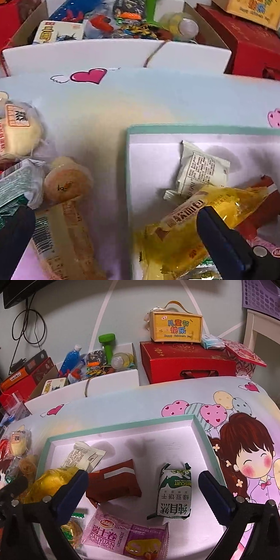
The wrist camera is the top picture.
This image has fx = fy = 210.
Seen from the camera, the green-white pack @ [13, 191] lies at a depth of 138 mm.
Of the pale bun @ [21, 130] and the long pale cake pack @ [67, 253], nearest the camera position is the long pale cake pack.
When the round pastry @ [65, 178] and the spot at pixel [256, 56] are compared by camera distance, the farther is the spot at pixel [256, 56].
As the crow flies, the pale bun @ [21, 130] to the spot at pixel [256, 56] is 459 mm.
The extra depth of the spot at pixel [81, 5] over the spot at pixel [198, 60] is 88 mm.
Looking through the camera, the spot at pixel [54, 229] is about 138 mm away.
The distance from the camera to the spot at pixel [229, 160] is 233 mm.
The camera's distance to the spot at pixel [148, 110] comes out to 266 mm.
